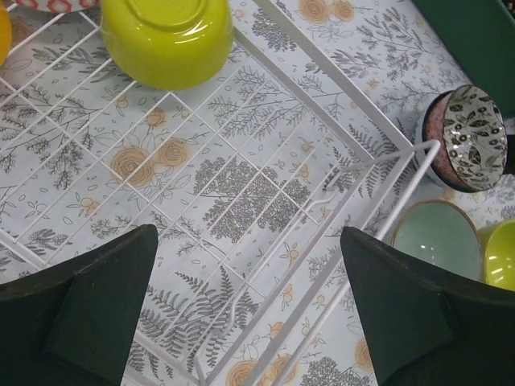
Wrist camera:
1. With the gripper camera fixed, should the yellow-green bowl at column 170, row 44 be shifted right or left to centre it horizontally?
right
2. If the robot picked up the yellow-green bowl at column 170, row 44, would it need to carry it left or right to reach the dish rack at column 344, row 170?
right
3. If the dish rack at column 344, row 170 were pushed to the yellow-green bowl at column 170, row 44, would it move closer to the viewer or farther from the viewer?
closer
